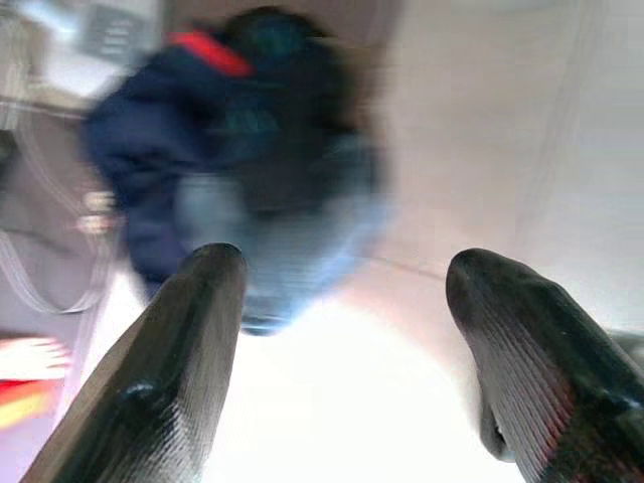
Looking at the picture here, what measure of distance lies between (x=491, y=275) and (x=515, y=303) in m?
0.012

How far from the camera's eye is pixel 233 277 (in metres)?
0.091

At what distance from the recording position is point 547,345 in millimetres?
63

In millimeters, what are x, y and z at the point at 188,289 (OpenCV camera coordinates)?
(-24, 8, 72)

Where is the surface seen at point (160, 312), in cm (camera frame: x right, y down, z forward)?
(-2.7, 1.1, 6.7)

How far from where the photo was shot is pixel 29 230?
0.874 m

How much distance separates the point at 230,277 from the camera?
0.286 ft

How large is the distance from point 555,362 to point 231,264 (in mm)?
64

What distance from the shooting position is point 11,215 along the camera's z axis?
88.9 cm

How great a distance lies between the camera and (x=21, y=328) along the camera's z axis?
2.908ft

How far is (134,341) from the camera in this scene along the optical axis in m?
0.062

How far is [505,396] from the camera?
0.076 metres

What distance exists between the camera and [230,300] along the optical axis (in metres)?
0.086

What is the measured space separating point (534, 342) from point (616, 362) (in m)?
0.011

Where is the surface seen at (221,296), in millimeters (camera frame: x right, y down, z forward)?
(-20, 10, 77)
